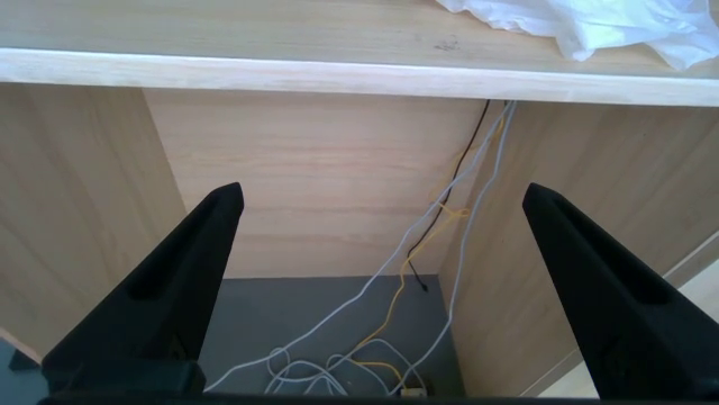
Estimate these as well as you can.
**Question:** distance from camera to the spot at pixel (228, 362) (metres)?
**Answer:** Close to 1.002 metres.

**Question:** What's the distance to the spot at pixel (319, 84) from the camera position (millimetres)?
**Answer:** The camera is 221 millimetres from the spot at pixel (319, 84).

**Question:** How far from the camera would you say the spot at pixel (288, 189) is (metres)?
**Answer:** It's about 0.913 metres away.

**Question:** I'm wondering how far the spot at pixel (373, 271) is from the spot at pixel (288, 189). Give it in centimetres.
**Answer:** It's about 42.6 centimetres.

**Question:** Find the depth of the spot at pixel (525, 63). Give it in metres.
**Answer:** Somewhere near 0.227 metres.

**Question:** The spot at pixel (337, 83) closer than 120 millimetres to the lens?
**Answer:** no

